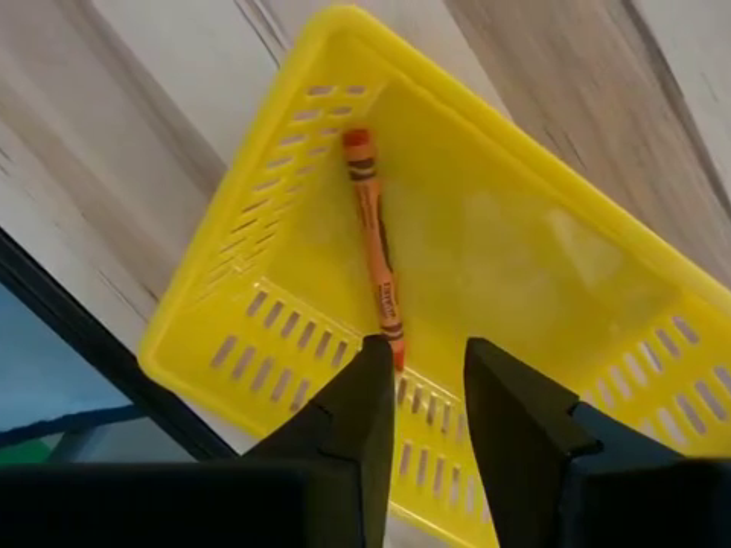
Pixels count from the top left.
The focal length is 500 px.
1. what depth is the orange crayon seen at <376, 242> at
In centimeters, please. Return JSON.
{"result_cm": 16.9}
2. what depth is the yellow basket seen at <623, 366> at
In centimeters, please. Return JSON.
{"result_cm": 17.4}
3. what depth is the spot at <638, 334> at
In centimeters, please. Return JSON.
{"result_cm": 17.2}
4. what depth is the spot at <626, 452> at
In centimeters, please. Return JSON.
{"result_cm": 5.8}
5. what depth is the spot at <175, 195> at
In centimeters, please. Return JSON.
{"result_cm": 18.1}
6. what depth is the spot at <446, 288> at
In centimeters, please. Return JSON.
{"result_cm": 17.9}
